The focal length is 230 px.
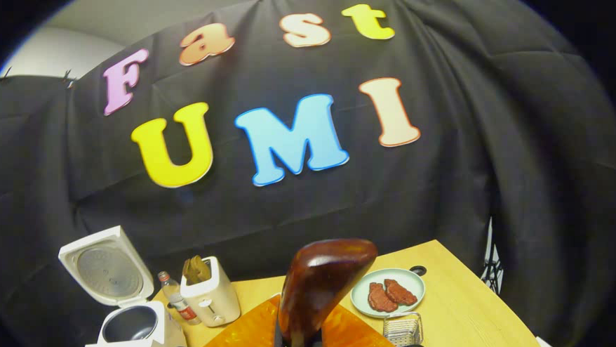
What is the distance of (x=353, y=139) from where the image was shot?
79.3cm

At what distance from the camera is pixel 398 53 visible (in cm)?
77.5

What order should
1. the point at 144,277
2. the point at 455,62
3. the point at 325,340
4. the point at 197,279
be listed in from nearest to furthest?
1. the point at 325,340
2. the point at 144,277
3. the point at 197,279
4. the point at 455,62

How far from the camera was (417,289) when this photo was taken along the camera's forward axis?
18.11 inches

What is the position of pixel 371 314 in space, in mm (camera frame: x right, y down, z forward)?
(158, 368, 418)

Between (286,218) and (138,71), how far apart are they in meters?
0.978

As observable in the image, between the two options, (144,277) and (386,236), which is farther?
(386,236)

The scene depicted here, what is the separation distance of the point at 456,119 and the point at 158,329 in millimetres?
1227

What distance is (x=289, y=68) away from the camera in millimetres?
750

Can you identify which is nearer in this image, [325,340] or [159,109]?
[325,340]

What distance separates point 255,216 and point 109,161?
2.312 ft

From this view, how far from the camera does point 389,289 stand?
48.7cm

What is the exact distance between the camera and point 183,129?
0.717m

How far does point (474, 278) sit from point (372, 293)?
29.9 cm

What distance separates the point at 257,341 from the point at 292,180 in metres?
0.717

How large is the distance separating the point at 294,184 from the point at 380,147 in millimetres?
350

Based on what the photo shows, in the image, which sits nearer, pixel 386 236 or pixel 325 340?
pixel 325 340

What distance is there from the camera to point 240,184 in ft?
2.505

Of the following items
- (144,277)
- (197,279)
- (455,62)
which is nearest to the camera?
(144,277)

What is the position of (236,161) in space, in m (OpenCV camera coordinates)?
(-0.245, -0.052, 0.755)

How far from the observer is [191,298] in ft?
1.425

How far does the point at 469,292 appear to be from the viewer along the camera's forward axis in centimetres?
37.8

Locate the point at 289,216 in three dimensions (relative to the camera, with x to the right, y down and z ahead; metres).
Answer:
(-0.066, 0.175, 0.792)
